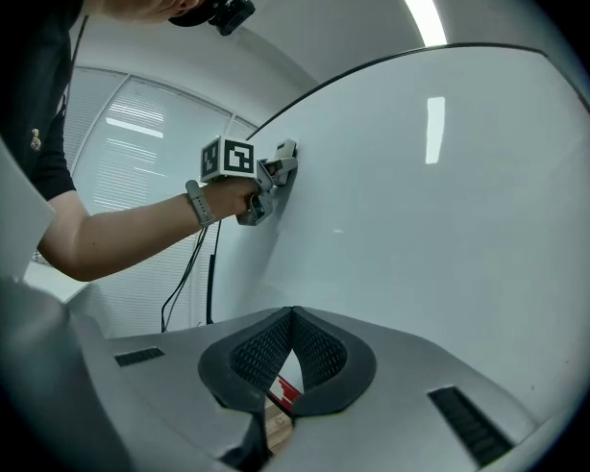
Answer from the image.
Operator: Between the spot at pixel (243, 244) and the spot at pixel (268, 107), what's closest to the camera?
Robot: The spot at pixel (243, 244).
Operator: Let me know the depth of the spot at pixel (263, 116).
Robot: Roughly 131.3 centimetres.
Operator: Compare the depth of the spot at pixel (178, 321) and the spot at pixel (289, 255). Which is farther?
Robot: The spot at pixel (178, 321).
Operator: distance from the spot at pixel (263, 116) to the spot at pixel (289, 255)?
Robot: Roughly 172.4 centimetres.
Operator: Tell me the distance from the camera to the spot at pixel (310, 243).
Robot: Roughly 27.0 centimetres.
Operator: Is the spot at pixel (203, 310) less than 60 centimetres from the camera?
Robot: No.
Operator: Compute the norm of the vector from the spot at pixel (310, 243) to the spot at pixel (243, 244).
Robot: Roughly 26.6 centimetres.
